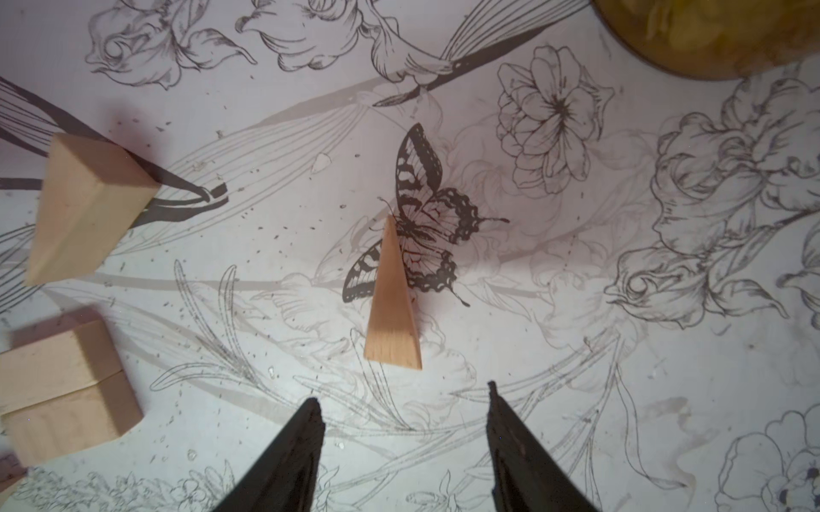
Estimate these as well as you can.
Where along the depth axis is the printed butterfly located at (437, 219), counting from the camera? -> 14.9cm or so.
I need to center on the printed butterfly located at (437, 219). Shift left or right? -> Right for the printed butterfly located at (437, 219).
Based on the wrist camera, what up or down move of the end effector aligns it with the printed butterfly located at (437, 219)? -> 3.5cm up in the tool frame.
